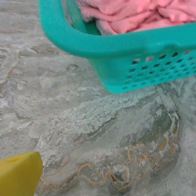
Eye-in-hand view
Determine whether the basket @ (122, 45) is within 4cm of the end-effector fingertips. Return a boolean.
False

